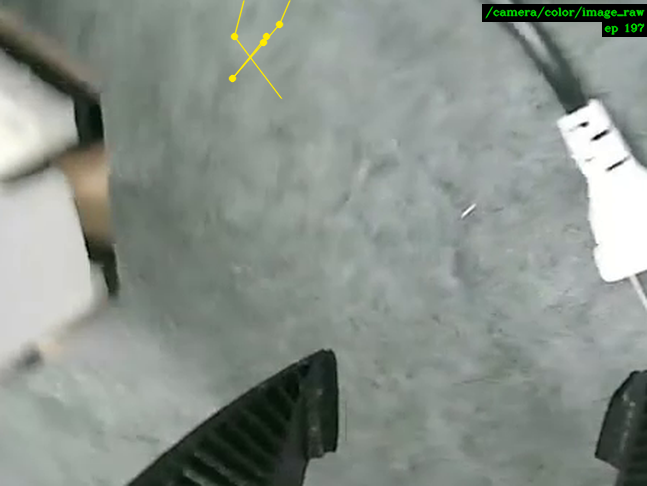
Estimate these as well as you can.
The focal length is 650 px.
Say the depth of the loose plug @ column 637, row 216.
~5.5 inches

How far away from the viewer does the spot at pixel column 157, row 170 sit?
~7.8 inches

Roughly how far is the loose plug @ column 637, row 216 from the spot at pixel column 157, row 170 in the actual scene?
~5.2 inches

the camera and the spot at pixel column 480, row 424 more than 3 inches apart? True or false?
True

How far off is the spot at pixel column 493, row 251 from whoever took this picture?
~6.6 inches

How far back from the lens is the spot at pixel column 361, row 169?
~6.8 inches

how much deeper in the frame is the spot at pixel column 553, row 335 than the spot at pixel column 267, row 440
~2.7 inches

